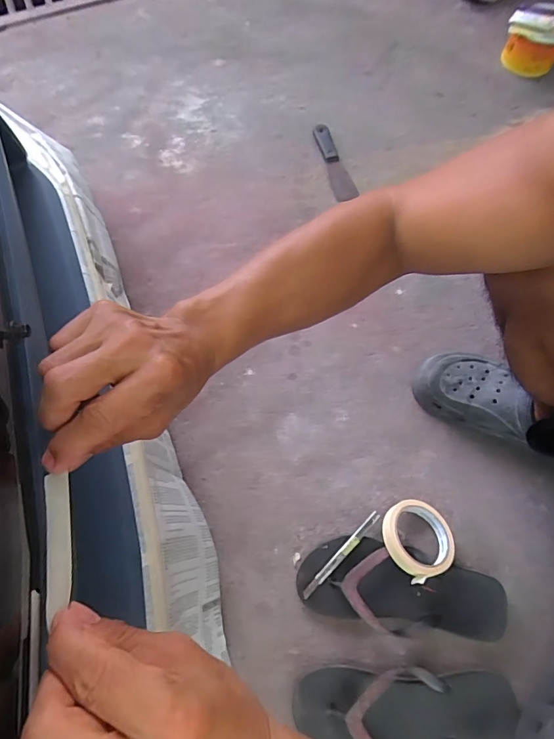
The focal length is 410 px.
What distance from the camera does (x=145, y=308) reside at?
0.721 metres

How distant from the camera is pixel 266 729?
0.711 ft

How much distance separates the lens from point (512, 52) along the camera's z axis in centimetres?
100.8

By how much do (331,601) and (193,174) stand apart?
79.4cm

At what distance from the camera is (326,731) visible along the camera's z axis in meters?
0.488

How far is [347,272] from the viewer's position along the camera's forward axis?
34.8cm

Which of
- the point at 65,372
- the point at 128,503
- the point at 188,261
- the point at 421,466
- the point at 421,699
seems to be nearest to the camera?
the point at 65,372

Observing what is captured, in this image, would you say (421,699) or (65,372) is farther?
(421,699)

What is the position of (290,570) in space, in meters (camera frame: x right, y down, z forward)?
(0.019, 0.278, 0.571)

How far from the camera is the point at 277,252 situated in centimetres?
34.3

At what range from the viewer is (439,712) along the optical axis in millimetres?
498

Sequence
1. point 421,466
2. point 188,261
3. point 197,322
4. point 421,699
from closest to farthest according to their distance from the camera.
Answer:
point 197,322, point 421,699, point 421,466, point 188,261

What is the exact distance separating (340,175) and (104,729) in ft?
2.953

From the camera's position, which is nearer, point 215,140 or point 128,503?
point 128,503

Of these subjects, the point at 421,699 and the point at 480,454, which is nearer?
the point at 421,699

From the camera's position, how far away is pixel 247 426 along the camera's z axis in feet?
2.124

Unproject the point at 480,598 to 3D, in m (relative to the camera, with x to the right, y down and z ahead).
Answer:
(0.266, 0.300, 0.541)

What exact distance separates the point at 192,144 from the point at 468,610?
954 mm

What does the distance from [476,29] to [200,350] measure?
135.6 cm

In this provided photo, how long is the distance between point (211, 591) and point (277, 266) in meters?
0.403

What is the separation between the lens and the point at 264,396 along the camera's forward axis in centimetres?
66.6

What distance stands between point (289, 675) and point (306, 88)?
1146 millimetres

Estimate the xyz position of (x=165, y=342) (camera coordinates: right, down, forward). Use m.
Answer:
(-0.072, -0.017, 0.264)
